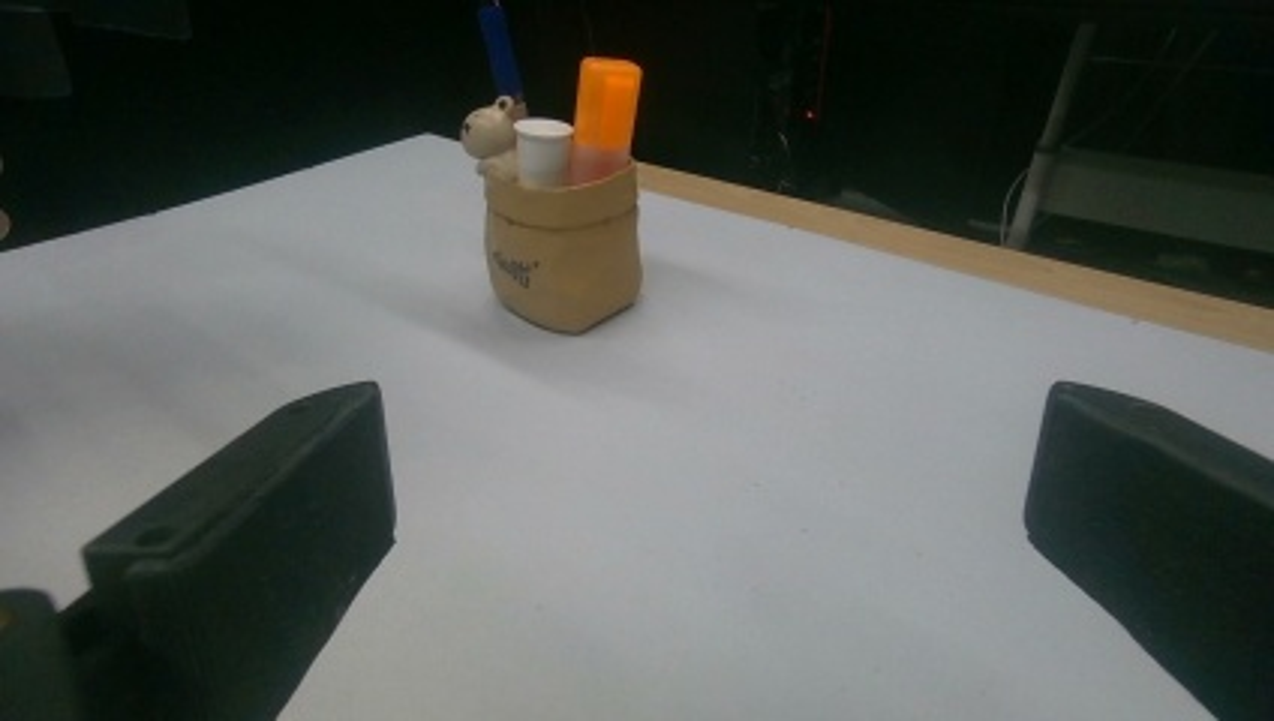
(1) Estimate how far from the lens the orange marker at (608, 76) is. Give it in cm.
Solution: 28.1 cm
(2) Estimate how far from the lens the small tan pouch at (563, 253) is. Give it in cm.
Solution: 30.7 cm
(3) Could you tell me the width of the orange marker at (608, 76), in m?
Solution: 0.026 m
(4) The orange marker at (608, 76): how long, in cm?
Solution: 5.1 cm
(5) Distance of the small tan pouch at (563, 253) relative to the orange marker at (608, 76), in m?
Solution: 0.080 m
